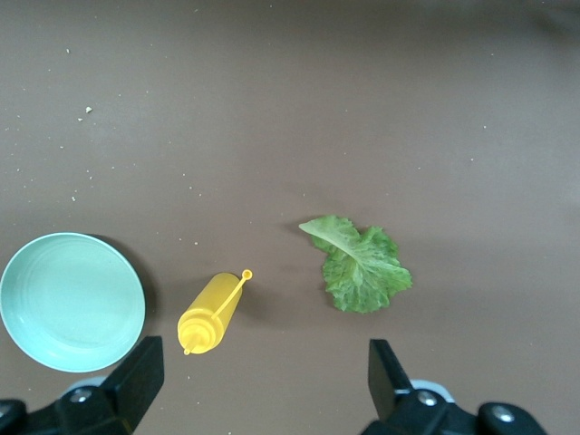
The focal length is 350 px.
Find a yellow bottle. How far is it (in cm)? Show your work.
Position in the image: (202, 325)
Edge pixels: (194, 301), (230, 318)
Span in pixels = √((230 − 194)² + (318 − 301)²) = 40 px
Physical span ≈ 4.3 cm
Distance = focal length × physical span / span in pixels = 350 × 4.3 / 40 = 37.6 cm
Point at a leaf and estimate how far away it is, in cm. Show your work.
Position in the image: (363, 274)
Edge pixels: (340, 218), (379, 308)
Span in pixels = √((379 − 340)² + (308 − 218)²) = 98 px
Physical span ≈ 13.9 cm
Distance = focal length × physical span / span in pixels = 350 × 13.9 / 98 = 49.6 cm
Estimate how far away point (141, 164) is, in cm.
47.4
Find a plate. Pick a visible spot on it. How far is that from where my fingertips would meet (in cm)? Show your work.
Where the fingertips would meet: pixel (269, 346), depth ≈ 16.4 cm
Plate: pixel (73, 299), depth ≈ 49.3 cm
Ahead = object depth − fingertip depth = 49.3 − 16.4 = 32.9 cm
Right of the fingertips ≈ -29.9 cm
Down from the fingertips ≈ 5.4 cm
Total distance = √(ahead² + right² + down²) = √(32.9² + (-29.9)² + 5.4²) = 44.8 cm
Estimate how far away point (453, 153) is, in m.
0.472
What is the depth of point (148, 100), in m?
0.463
